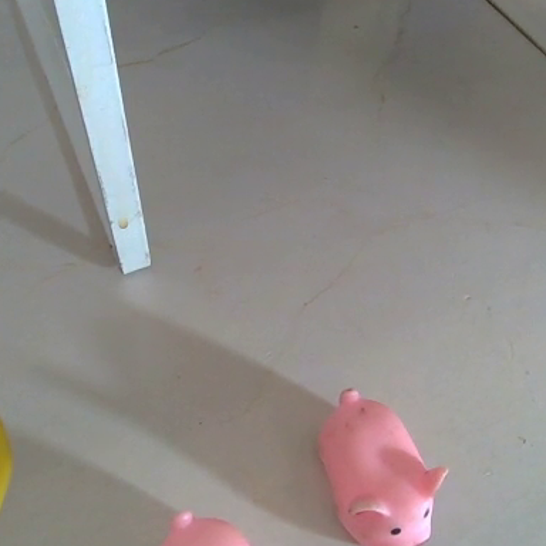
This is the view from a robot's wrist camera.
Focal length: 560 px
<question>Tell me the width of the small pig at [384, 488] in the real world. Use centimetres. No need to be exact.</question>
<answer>Around 3 cm across.</answer>
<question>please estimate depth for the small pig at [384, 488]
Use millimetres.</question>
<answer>The depth is 163 mm.</answer>
